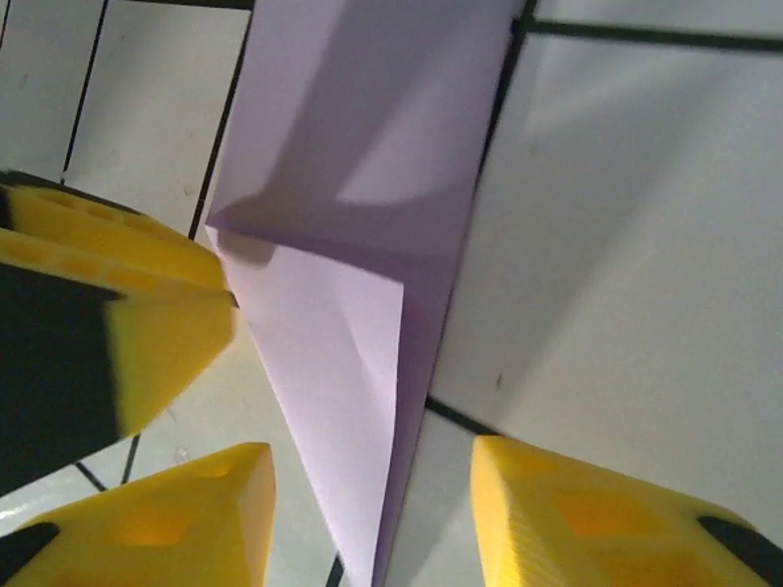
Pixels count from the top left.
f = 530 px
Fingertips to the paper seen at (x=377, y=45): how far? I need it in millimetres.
Something like 121 millimetres.
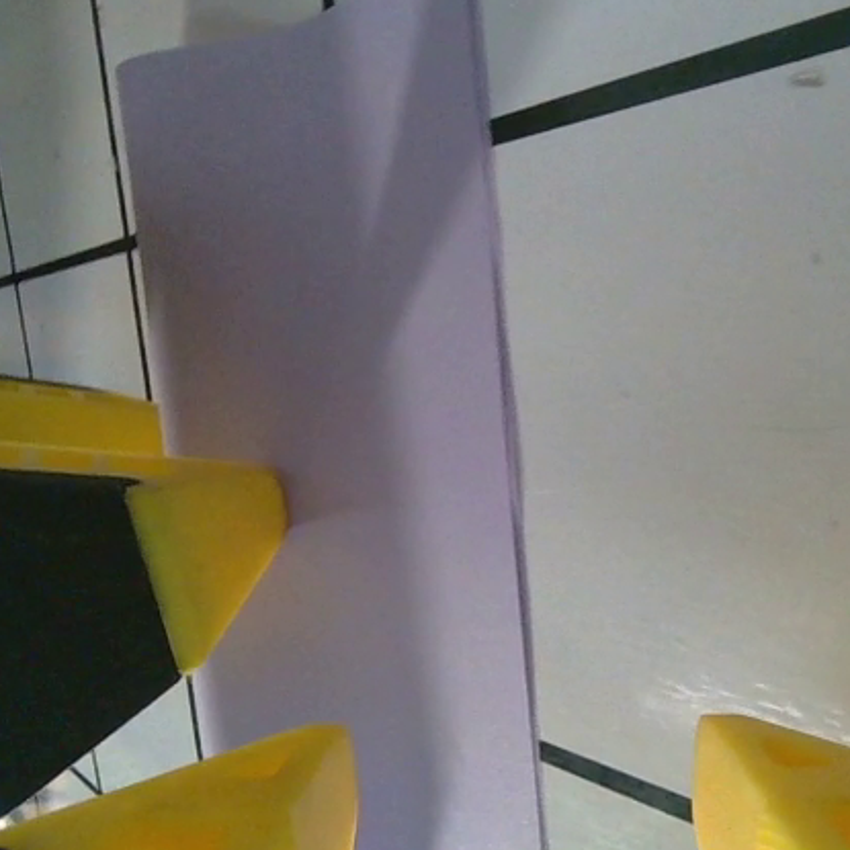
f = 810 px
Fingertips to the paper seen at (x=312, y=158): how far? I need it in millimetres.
Something like 117 millimetres.
